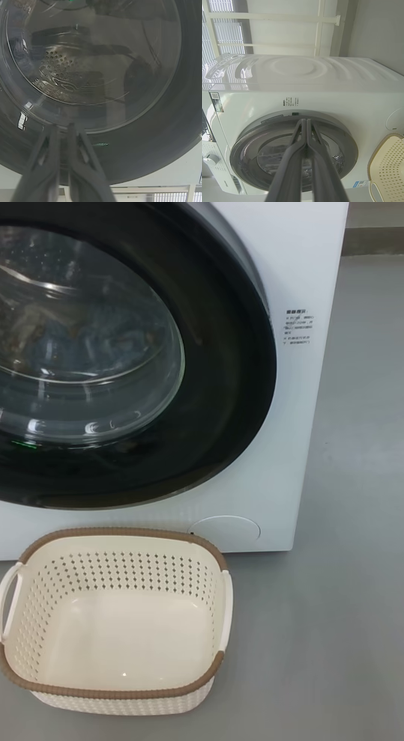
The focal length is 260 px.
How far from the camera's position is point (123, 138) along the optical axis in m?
0.448

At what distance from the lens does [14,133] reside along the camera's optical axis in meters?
0.426

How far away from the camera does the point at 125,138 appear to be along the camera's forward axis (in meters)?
0.448

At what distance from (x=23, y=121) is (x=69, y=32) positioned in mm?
171

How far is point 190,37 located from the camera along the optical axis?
38.7cm

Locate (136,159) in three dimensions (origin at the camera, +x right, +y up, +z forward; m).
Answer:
(0.061, -0.102, 0.453)

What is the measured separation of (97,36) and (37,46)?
0.098 metres

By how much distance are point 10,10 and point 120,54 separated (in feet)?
0.605

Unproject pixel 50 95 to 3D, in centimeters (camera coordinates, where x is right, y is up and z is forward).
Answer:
(-8.9, 1.0, 43.9)

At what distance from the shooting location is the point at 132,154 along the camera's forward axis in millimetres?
452

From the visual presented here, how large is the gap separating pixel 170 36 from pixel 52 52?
0.184 m

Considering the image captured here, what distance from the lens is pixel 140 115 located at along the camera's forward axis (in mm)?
441

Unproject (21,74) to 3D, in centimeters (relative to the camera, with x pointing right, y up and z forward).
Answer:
(-13.5, 4.5, 41.9)

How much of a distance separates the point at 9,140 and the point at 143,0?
31.4cm

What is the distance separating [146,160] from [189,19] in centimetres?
23.8

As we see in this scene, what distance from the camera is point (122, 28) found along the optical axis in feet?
1.302

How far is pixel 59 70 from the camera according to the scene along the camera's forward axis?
16.61 inches

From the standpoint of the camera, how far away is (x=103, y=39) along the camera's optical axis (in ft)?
1.323
